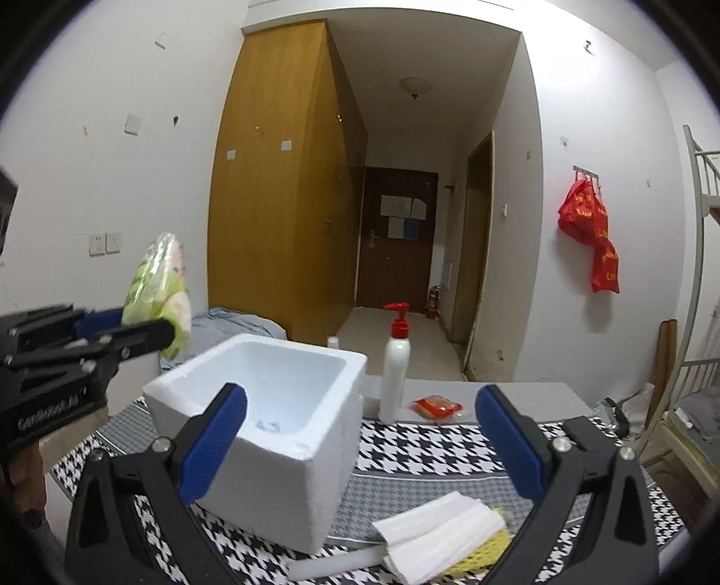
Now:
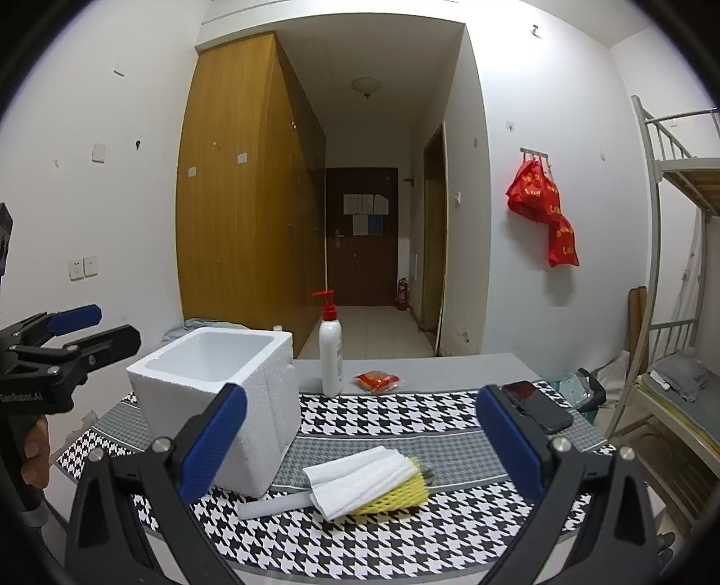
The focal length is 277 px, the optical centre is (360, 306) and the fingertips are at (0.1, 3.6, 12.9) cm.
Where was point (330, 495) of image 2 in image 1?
[412, 559]
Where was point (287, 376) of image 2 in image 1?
[357, 409]
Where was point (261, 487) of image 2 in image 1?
[317, 540]
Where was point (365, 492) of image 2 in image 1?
[452, 553]
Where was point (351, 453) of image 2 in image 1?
[420, 498]
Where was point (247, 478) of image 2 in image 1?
[302, 528]
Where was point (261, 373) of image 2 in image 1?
[341, 411]
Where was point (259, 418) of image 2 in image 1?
[329, 459]
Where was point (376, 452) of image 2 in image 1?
[453, 499]
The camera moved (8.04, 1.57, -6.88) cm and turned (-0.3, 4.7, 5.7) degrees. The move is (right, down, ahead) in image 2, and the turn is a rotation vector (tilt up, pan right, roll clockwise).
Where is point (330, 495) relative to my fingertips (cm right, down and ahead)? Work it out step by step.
In image 1: (412, 559)
Lens distortion: too large to triangulate
Estimated depth ≈ 22.7 cm
Right of the camera ≈ -3.0 cm
Down from the camera ≈ 18.8 cm
From the fingertips = (right, down, depth) - fingertips = (-3.0, 18.8, 22.7) - (0.1, 3.6, 12.9) = (-3.1, 15.2, 9.8) cm
Is that point where the fingertips would close? no
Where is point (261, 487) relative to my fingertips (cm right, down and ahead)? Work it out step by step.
In image 1: (317, 540)
Lens distortion: too large to triangulate
Estimated depth ≈ 24.8 cm
Right of the camera ≈ -11.2 cm
Down from the camera ≈ 20.4 cm
From the fingertips = (right, down, depth) - fingertips = (-11.2, 20.4, 24.8) - (0.1, 3.6, 12.9) = (-11.3, 16.8, 11.9) cm
Is that point where the fingertips would close? no
